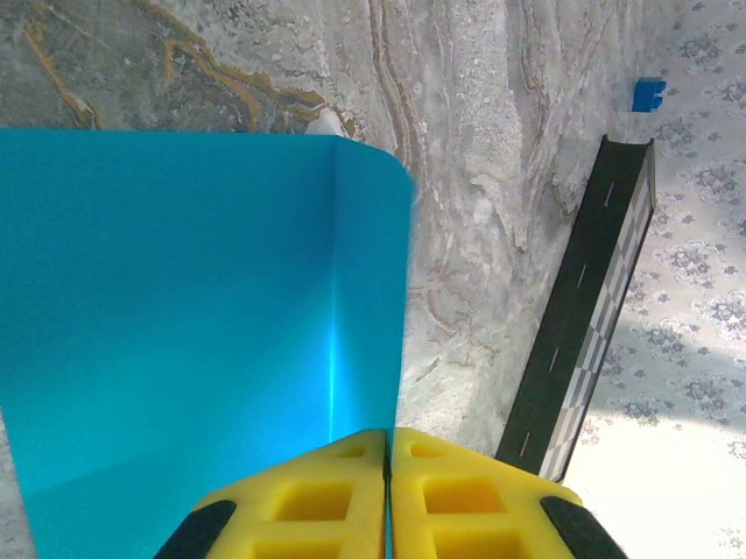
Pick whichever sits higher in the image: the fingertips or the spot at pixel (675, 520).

the fingertips

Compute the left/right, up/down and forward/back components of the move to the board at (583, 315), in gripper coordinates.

7.0 in right, 5.2 in down, 11.3 in forward

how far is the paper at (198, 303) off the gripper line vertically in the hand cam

0.6 in up

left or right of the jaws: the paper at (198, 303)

left

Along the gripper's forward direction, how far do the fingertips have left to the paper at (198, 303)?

1.3 in

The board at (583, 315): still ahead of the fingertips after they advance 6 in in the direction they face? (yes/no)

yes

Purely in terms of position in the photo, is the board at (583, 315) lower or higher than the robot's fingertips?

higher

